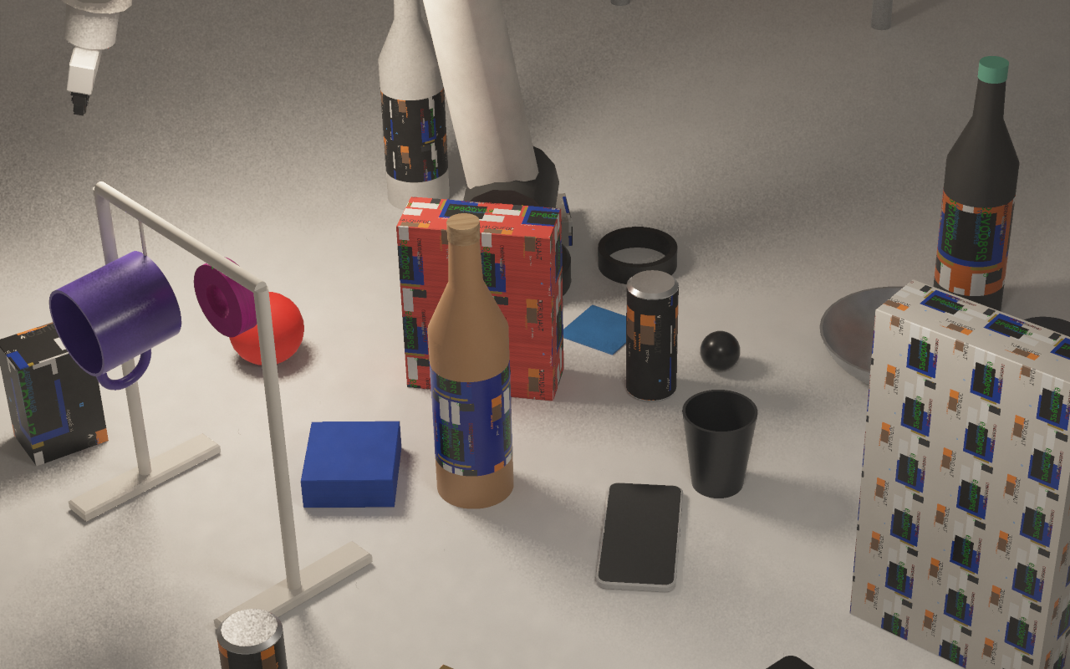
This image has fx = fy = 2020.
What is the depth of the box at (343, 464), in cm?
195.7
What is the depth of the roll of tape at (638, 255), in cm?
233.1
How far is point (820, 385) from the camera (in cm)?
212.5
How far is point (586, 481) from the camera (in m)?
1.996
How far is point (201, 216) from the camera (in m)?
2.453
